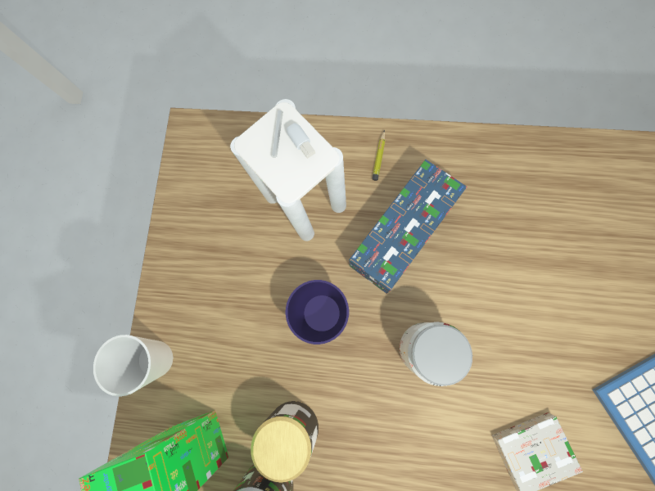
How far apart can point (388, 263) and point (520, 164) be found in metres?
0.285

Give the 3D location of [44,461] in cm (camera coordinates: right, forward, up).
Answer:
(-97.8, 138.7, -74.9)

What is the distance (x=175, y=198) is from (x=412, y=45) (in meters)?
1.318

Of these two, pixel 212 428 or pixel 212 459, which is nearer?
pixel 212 459

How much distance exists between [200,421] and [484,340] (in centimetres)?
41.9

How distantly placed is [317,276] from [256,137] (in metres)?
0.245

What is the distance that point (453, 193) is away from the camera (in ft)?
1.878

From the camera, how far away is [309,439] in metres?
0.485

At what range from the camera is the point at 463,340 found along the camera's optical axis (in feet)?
1.581

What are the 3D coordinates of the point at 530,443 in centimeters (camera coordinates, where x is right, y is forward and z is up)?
(27.5, 54.2, -26.7)

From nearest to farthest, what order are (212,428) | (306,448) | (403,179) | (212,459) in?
(306,448)
(212,459)
(212,428)
(403,179)

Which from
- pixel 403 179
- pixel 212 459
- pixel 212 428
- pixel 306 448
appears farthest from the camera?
pixel 403 179

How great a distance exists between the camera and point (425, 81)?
1.568 m

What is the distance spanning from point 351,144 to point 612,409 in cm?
54.2

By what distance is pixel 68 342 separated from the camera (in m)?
1.462

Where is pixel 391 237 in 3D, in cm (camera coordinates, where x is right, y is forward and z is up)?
(9.1, 56.6, 1.1)

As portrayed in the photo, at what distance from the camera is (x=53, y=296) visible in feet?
4.920

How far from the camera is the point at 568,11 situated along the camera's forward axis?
1.584 m

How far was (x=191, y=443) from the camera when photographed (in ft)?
1.625

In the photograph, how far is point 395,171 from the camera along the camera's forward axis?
0.655 meters

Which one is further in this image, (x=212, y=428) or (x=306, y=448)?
(x=212, y=428)

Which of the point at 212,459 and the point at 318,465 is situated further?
the point at 318,465

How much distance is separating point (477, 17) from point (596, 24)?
453mm
